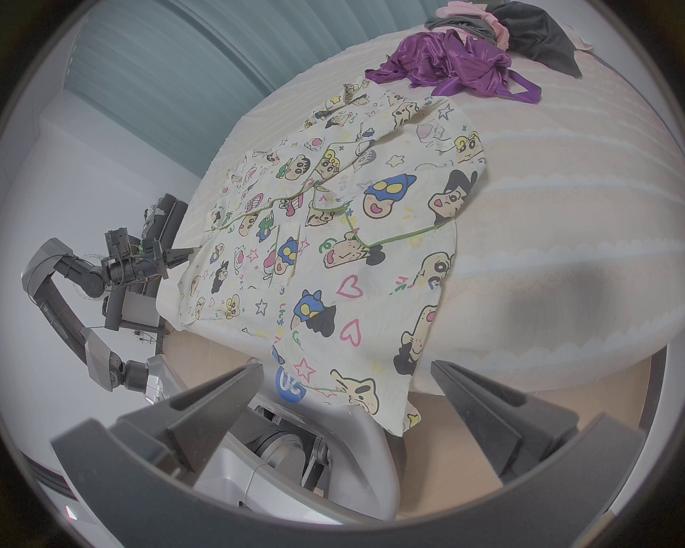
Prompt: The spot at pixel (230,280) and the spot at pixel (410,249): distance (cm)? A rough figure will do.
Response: approx 29 cm

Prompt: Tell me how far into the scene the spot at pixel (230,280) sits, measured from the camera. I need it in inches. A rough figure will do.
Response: Approximately 11 in.

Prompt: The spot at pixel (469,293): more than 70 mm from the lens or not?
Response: yes

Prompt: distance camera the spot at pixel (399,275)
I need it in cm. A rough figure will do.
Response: Roughly 16 cm from the viewpoint.

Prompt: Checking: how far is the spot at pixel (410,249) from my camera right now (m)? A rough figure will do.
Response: Depth: 0.16 m.

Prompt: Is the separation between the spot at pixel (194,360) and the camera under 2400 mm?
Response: yes

